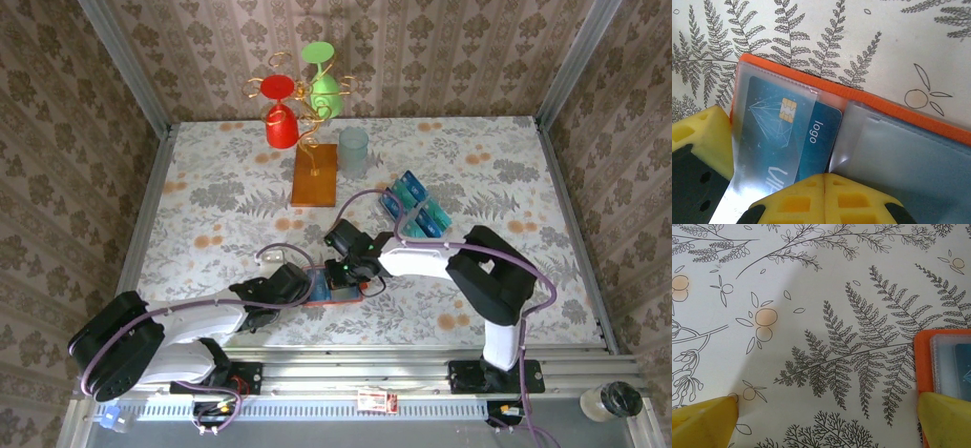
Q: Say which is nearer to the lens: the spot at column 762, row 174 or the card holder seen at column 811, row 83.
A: The card holder seen at column 811, row 83.
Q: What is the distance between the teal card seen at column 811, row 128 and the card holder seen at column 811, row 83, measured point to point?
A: 22 millimeters.
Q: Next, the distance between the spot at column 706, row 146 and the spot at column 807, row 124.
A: 48 millimeters.
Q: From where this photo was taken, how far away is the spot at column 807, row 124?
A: 94 millimeters.
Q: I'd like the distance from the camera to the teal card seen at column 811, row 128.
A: 94 millimeters.
